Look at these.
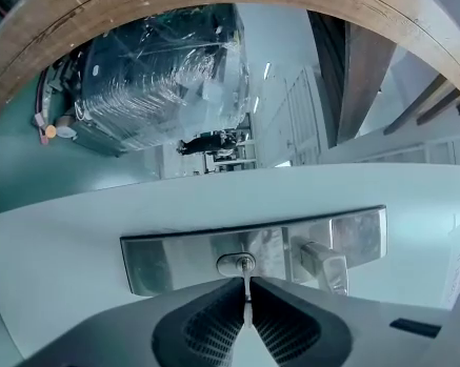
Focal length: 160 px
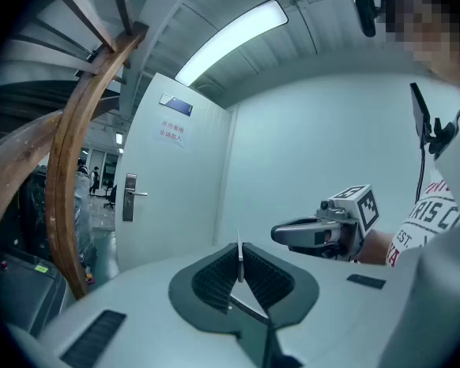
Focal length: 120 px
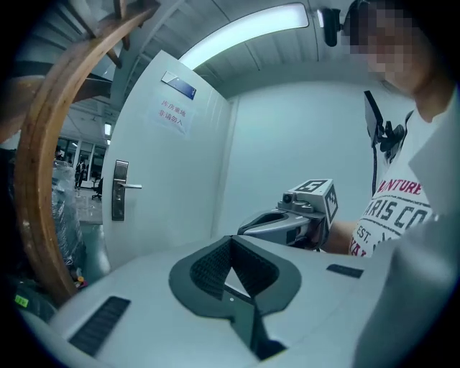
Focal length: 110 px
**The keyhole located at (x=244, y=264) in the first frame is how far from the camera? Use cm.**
14 centimetres

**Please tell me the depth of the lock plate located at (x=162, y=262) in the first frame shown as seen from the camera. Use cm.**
15 centimetres

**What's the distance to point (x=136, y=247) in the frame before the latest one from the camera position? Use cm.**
75 centimetres

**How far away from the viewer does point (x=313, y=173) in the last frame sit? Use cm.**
59 centimetres

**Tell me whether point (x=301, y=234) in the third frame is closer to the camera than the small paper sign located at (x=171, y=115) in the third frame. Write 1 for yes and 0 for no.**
1

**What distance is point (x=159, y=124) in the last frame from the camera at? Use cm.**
48 centimetres

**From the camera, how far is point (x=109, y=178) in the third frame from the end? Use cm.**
127 centimetres

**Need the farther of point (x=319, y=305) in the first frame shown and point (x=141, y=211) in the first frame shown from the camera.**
point (x=141, y=211) in the first frame shown

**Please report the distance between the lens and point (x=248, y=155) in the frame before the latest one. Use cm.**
112 centimetres

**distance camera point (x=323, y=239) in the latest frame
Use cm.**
14 centimetres

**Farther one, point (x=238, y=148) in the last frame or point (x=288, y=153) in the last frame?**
point (x=238, y=148) in the last frame

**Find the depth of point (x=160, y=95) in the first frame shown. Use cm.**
65 centimetres

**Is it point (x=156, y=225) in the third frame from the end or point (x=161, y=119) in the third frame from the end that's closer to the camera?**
point (x=156, y=225) in the third frame from the end

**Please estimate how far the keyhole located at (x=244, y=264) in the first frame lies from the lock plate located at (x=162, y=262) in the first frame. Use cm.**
9 centimetres

